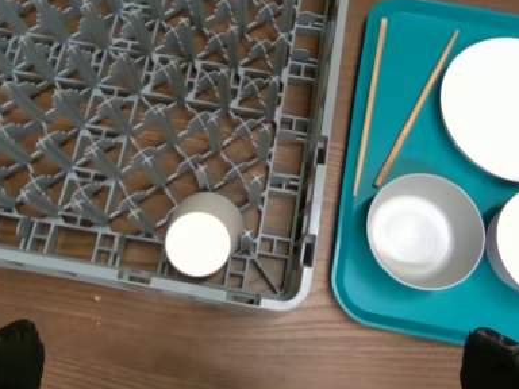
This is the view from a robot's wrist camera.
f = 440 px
[request] Relative to the camera, where is the small cup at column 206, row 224? Axes are x right, y down, z forward; units are inches.
[reply] -1.6, 1.1, 14.7
